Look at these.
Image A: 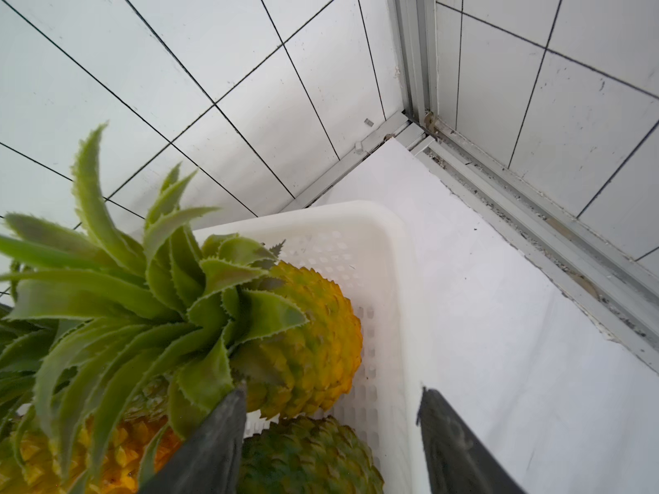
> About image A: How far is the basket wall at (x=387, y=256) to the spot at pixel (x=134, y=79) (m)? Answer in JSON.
{"estimate_m": 0.220}
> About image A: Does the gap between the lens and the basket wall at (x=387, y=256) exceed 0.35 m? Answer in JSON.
{"estimate": false}
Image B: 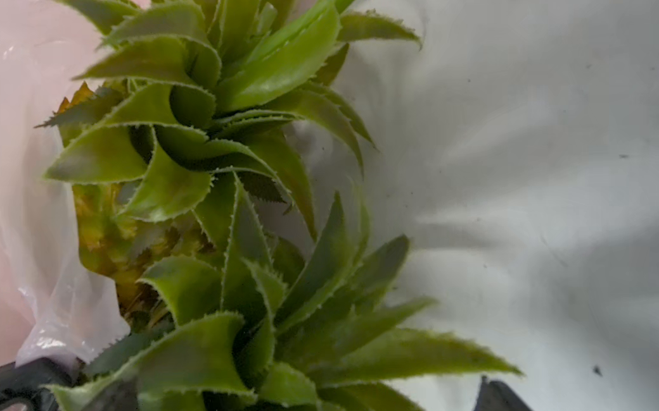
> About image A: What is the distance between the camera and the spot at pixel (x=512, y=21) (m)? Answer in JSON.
{"estimate_m": 0.193}
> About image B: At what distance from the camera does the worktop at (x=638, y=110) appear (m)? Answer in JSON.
{"estimate_m": 0.093}
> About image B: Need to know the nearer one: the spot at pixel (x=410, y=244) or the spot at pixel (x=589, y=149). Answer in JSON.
{"estimate": "spot at pixel (x=589, y=149)"}
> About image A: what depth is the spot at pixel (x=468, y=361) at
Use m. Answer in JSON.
{"estimate_m": 0.221}
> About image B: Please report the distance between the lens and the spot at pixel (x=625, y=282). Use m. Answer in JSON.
{"estimate_m": 0.100}
